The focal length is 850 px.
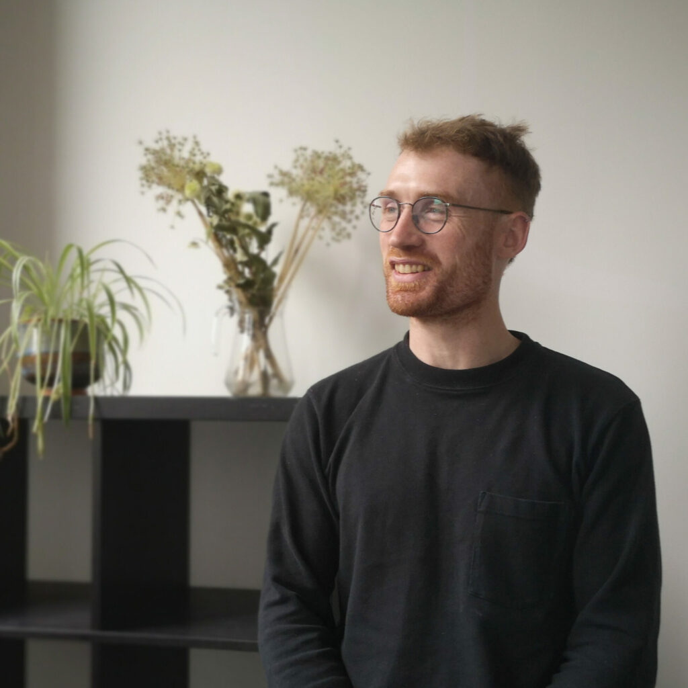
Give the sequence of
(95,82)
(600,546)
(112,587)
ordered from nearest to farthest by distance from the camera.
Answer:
(600,546) < (112,587) < (95,82)

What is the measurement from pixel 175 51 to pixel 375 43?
1.70 ft

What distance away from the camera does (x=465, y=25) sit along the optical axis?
2023 millimetres

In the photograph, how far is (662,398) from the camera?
1.91 m

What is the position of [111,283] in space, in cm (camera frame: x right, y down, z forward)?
(-59, -15, 216)

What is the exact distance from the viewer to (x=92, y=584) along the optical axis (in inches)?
72.4

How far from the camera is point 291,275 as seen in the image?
6.52ft

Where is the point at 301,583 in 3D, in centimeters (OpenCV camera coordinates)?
(-7, 41, 144)

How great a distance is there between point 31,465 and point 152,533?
0.47 m

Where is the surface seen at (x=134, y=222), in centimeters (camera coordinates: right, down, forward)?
(-54, -31, 219)

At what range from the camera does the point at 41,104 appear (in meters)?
2.23

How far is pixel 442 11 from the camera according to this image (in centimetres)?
204

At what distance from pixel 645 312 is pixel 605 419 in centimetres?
66

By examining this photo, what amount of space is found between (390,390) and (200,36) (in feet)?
3.87

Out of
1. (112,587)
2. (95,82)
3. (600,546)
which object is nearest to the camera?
(600,546)

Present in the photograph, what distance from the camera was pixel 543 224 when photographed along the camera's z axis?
198 cm

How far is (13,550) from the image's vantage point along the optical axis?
2168 mm

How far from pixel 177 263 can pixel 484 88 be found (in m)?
0.87

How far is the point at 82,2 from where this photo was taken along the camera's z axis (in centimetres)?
221

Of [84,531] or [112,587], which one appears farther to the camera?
[84,531]

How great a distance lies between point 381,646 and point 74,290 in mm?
1208

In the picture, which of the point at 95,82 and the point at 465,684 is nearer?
the point at 465,684

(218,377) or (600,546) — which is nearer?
(600,546)
